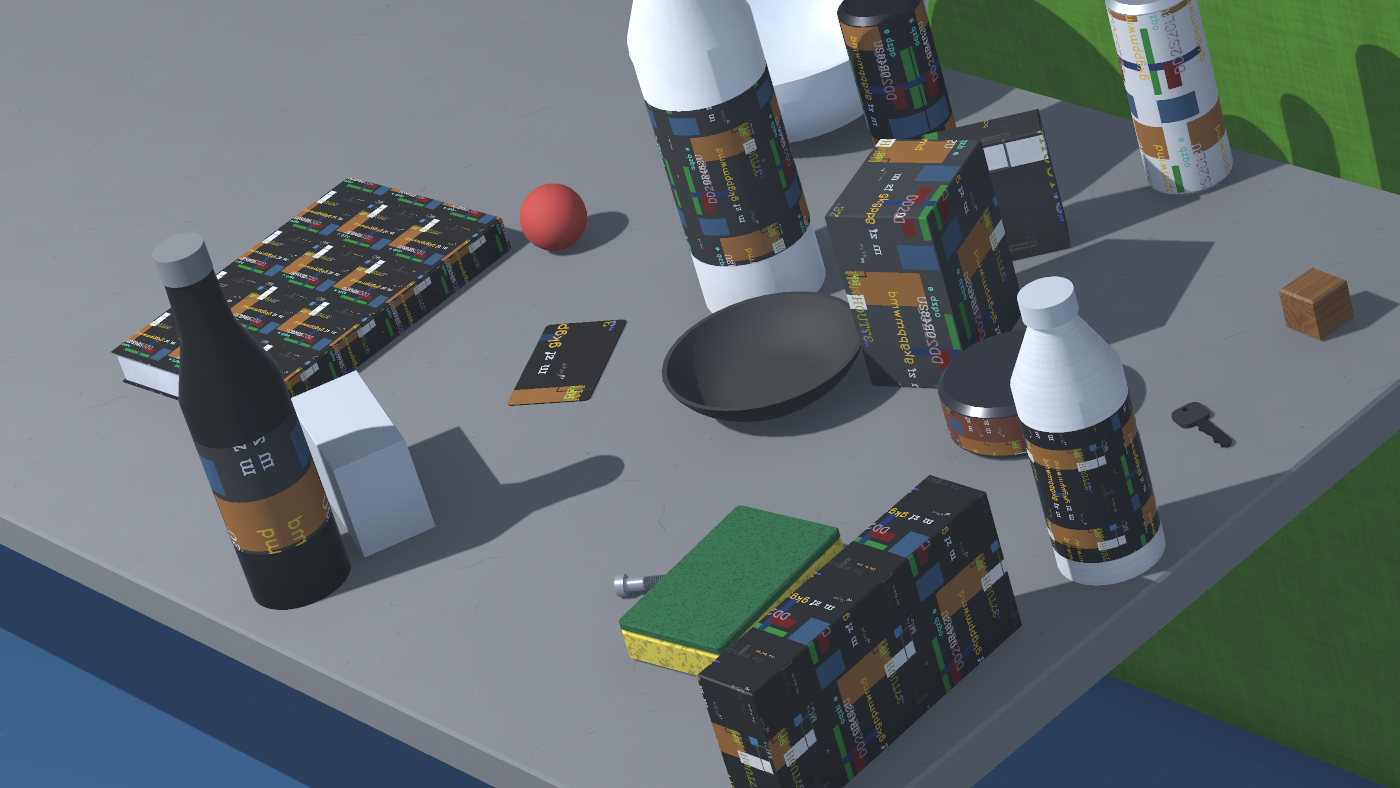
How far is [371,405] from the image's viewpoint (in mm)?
2610

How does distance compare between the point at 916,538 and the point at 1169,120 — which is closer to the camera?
the point at 916,538

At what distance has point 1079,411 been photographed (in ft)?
7.63

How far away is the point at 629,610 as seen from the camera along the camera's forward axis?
243.1cm

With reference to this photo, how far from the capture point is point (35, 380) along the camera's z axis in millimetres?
2868

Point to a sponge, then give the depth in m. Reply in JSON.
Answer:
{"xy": [725, 587], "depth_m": 2.426}

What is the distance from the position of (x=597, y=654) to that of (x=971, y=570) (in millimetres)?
237

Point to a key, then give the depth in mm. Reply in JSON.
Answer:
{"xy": [1200, 419], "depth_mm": 2487}

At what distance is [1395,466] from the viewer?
2938 millimetres

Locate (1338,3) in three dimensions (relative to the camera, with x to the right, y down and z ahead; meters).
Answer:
(0.390, -0.239, 2.725)

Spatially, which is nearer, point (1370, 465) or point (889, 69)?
point (889, 69)

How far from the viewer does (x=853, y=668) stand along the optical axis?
89.79 inches

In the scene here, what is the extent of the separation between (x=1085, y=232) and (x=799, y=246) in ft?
0.57

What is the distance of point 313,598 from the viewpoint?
2.57m

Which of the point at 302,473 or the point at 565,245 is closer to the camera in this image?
the point at 302,473

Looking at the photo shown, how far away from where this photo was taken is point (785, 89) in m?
2.79

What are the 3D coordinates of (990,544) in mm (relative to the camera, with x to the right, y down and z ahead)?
(152, 79, 2338)

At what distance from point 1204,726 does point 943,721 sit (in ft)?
3.19

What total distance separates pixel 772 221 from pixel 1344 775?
751 millimetres
